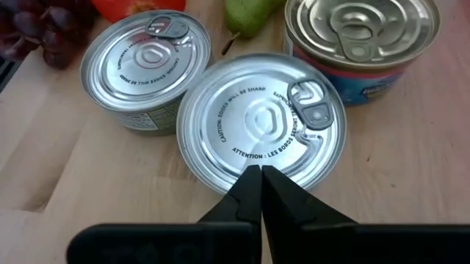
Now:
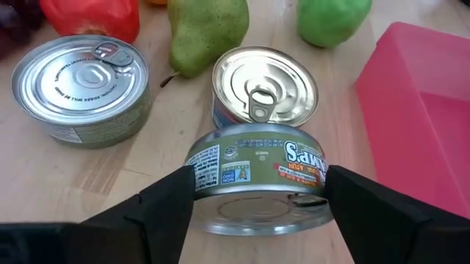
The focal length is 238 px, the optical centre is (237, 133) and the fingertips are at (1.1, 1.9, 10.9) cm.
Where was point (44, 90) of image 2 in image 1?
[111, 80]
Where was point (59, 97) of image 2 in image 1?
[125, 84]
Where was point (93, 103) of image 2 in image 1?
[160, 82]
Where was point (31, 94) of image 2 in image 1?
[100, 87]
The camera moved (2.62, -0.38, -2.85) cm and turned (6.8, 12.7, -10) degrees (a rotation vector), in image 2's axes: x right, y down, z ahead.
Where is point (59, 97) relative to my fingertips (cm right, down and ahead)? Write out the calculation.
In image 1: (125, 84)
Lens distortion: small
Corrected for the turn = (125, 84) rotated by (-6.8, -12.7, 10) degrees = (65, 83)
Disparity in y = 83 - 97 = -14 px
Pixels from centre = 83 - 133 = -50 px
Depth = (focal length * move down - pixels from centre * move ahead) / disparity = (238 * (-0.38) - (-50) * (-2.85)) / (-14) = (-90.44 - 142.5) / (-14) = -232.94 / (-14) = 16.6 cm
Right of the camera ≈ -12.6 cm
Down from the camera ≈ -2.6 cm
From the fingertips = (right, down, depth) - fingertips = (-12.6, -2.6, 16.6) - (1.1, 1.9, 10.9) = (-13.7, -4.5, 5.7) cm
Between the fingers? no
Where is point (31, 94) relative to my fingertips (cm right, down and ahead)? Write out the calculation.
In image 1: (100, 87)
Lens distortion: small
Corrected for the turn = (100, 87) rotated by (-6.8, -12.7, 10) degrees = (33, 79)
Disparity in y = 79 - 94 = -15 px
Pixels from centre = 79 - 133 = -54 px
Depth = (focal length * move down - pixels from centre * move ahead) / disparity = (238 * (-0.38) - (-54) * (-2.85)) / (-15) = (-90.44 - 153.9) / (-15) = -244.34 / (-15) = 16.3 cm
Right of the camera ≈ -14.3 cm
Down from the camera ≈ -2.8 cm
From the fingertips = (right, down, depth) - fingertips = (-14.3, -2.8, 16.3) - (1.1, 1.9, 10.9) = (-15.4, -4.7, 5.4) cm
Between the fingers? no
